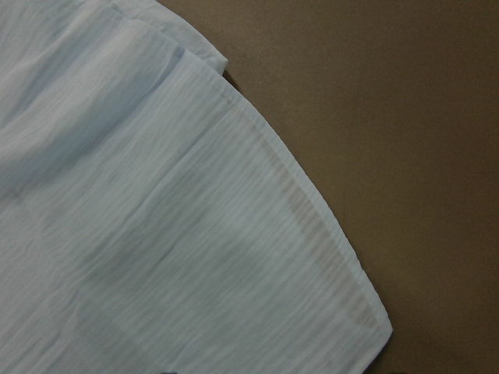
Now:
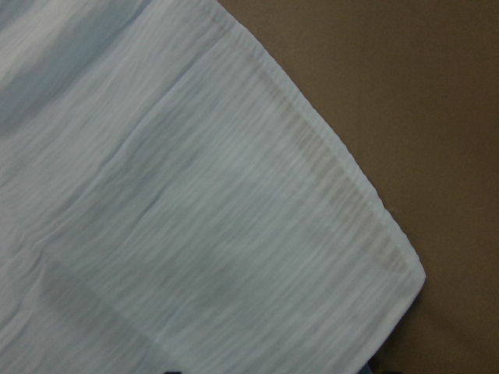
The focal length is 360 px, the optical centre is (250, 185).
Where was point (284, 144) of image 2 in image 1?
[279, 207]
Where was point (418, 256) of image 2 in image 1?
[387, 313]
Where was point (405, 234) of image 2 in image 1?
[377, 294]
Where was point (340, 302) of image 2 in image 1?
[319, 349]
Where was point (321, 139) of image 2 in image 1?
[311, 204]
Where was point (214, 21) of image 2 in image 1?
[223, 96]
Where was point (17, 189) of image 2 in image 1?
[57, 235]
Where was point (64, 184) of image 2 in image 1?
[95, 232]
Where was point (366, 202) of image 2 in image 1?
[345, 264]
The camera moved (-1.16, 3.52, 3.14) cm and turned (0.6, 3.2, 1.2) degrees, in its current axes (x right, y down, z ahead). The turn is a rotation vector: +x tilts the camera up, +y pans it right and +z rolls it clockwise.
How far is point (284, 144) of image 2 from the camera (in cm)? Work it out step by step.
Match in image 1: (279, 207)
Lens distortion: small
Corrected for the turn = (279, 207) rotated by (-0.6, -3.2, -1.2) degrees = (259, 210)
Shift in y = 210 − 144 = 66 px
Pixels from centre = 210 − 185 = 25 px
Depth = (focal length × move down − pixels from centre × move ahead) ÷ shift = (360 × 3.52 − 25 × 3.14) ÷ 66 = (1267.2 − 78.5) ÷ 66 = 1188.7 ÷ 66 = 18.0 cm
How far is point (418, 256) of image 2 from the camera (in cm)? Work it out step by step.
Match in image 1: (387, 313)
Lens distortion: small
Corrected for the turn = (387, 313) rotated by (-0.6, -3.2, -1.2) degrees = (368, 312)
Shift in y = 312 − 256 = 56 px
Pixels from centre = 312 − 185 = 127 px
Depth = (focal length × move down − pixels from centre × move ahead) ÷ shift = (360 × 3.52 − 127 × 3.14) ÷ 56 = (1267.2 − 398.78) ÷ 56 = 868.42 ÷ 56 = 15.5 cm
